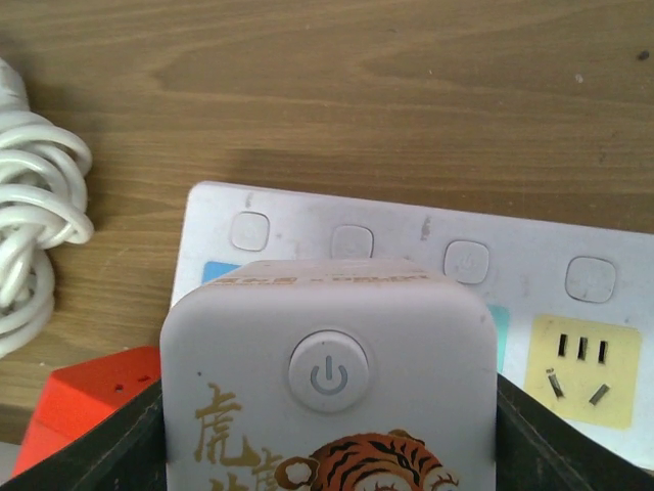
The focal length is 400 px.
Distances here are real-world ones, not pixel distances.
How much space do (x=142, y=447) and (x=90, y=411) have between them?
3.42 inches

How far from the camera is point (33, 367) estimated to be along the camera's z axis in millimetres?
209

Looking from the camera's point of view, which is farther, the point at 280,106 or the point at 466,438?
the point at 280,106

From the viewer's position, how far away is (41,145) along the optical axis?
7.10 inches

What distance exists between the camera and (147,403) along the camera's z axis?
77 mm

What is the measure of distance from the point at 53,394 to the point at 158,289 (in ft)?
0.221

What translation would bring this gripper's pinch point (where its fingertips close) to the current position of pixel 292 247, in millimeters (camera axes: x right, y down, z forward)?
(-14, -33, 61)

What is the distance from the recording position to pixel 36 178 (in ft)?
0.591

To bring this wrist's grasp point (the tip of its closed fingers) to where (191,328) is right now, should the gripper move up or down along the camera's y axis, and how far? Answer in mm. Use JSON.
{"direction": "up", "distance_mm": 20}

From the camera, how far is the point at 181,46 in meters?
0.205

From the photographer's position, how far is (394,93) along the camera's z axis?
0.601 feet

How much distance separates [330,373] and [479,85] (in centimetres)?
16.1

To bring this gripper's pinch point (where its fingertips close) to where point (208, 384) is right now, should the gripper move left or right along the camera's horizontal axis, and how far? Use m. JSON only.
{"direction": "left", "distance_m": 0.020}

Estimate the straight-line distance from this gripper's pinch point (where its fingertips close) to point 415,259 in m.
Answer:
0.067

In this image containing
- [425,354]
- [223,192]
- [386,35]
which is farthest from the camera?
[386,35]

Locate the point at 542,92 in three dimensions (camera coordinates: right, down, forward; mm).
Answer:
(93, -67, 172)

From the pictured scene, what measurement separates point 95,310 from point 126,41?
5.63 inches

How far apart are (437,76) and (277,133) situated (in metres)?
0.078

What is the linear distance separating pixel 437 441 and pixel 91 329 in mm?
197

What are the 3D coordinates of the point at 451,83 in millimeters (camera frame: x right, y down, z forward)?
(55, -74, 179)

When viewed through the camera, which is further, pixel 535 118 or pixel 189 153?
pixel 189 153

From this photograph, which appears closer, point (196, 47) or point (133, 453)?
point (133, 453)

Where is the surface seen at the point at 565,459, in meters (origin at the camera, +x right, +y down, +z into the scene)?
(0.038, 0.034, 0.063)

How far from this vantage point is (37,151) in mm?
179

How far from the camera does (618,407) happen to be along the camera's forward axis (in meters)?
0.132

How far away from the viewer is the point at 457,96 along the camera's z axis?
178 millimetres

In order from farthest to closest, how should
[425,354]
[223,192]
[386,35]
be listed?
[386,35]
[223,192]
[425,354]
